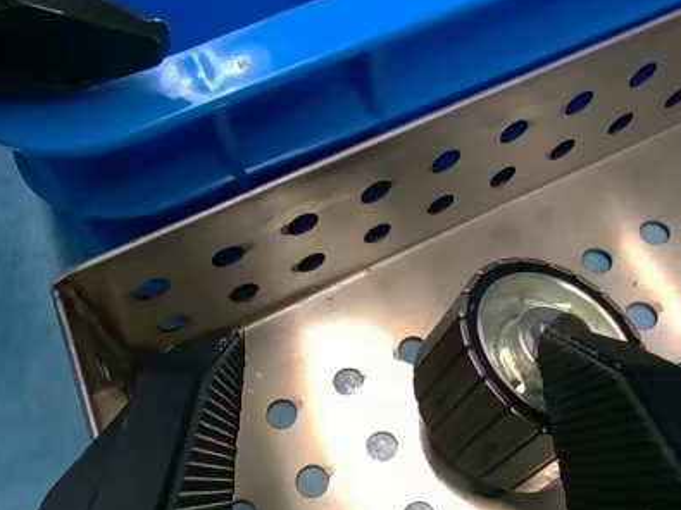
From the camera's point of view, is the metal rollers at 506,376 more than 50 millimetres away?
Yes
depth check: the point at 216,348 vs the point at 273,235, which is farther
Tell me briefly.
The farther one is the point at 273,235.
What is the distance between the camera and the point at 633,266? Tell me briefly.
Roughly 152 millimetres.
